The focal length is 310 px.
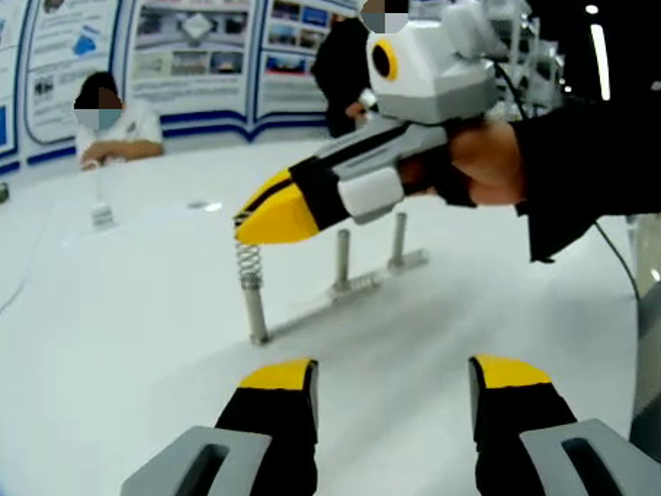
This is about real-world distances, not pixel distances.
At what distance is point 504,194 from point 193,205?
45.8 centimetres

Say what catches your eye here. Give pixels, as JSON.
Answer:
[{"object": "spring", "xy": [253, 259]}]

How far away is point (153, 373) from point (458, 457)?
20.4cm

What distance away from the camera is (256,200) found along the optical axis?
193mm

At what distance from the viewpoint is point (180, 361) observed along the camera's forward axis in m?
0.20

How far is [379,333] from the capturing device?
23.6 centimetres

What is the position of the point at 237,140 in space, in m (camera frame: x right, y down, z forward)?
(-0.729, -0.785, 2.168)

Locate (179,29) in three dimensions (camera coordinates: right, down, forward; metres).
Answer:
(-1.096, -1.369, 1.495)

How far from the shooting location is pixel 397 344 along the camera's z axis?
0.23 metres

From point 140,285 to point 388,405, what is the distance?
258 mm

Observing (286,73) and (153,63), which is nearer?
(153,63)

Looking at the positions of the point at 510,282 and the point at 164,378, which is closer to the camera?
the point at 164,378

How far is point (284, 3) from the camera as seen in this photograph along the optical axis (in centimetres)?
183.1

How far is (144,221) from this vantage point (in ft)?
1.35

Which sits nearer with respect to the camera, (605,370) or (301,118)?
(605,370)

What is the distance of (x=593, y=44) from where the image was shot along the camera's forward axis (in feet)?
8.79

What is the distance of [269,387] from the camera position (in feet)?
0.29

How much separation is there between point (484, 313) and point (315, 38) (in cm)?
261.7
